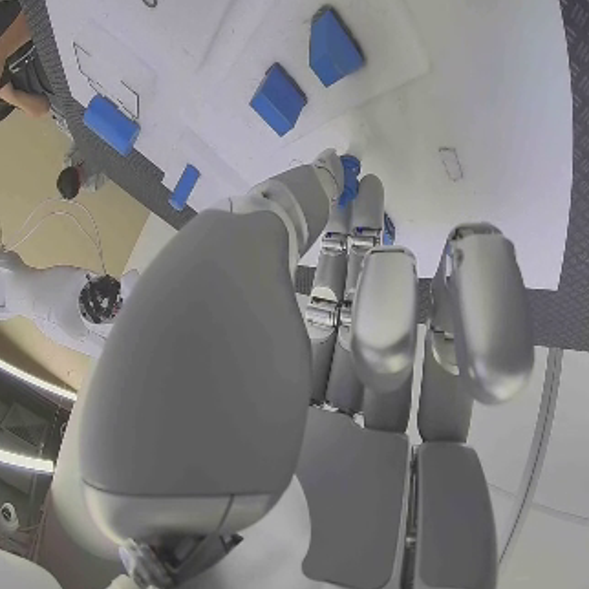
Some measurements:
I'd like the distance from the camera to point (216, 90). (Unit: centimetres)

12.8 cm

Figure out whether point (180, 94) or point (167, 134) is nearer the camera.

point (180, 94)

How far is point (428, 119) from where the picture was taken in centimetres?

9.3 cm

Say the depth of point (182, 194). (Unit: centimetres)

20.5 cm

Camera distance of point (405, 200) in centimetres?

14.7 cm

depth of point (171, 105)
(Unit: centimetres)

15.8 cm

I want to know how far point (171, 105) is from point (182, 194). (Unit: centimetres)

6.7 cm

